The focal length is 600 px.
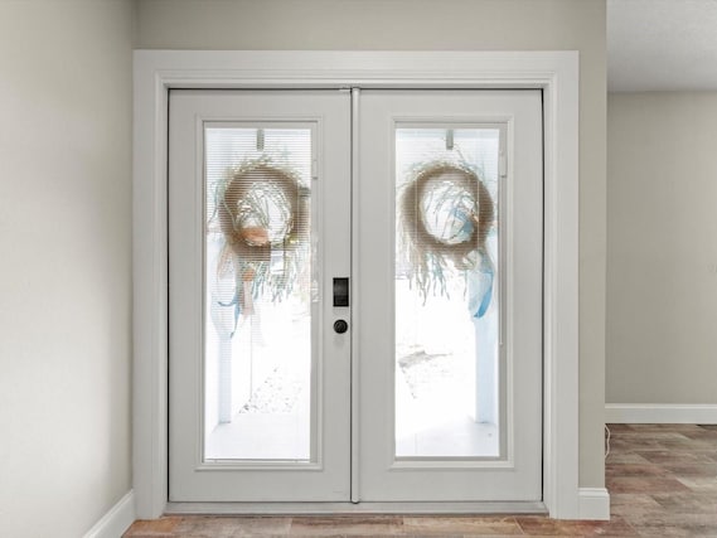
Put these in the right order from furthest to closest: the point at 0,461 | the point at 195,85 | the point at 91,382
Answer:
the point at 195,85 → the point at 91,382 → the point at 0,461

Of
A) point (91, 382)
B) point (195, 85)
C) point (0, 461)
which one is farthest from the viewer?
point (195, 85)

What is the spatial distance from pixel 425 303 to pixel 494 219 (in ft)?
1.69

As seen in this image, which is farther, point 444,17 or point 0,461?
point 444,17

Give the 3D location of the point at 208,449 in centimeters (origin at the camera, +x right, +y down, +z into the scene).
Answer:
(-72, 86, 285)

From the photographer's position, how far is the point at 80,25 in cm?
222

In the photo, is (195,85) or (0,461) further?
(195,85)

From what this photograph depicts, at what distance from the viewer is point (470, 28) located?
2767 millimetres

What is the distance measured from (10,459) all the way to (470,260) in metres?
2.00

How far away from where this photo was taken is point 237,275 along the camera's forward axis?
2.83 meters

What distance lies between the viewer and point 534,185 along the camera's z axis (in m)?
2.83

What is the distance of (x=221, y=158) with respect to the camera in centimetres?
283

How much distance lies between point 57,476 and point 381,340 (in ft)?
4.72

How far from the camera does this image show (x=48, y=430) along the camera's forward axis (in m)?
2.00

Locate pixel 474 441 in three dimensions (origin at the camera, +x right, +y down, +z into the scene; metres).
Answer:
(0.55, 0.83, 2.87)

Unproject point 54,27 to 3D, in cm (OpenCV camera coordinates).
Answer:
(-104, -83, 204)

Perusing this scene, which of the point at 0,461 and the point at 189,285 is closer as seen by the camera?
the point at 0,461

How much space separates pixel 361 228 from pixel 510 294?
2.54ft

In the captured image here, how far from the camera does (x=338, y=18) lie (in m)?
2.76

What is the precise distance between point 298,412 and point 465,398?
0.80 m

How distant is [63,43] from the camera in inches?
82.7

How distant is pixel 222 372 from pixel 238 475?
0.50 meters

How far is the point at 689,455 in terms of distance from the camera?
12.6ft
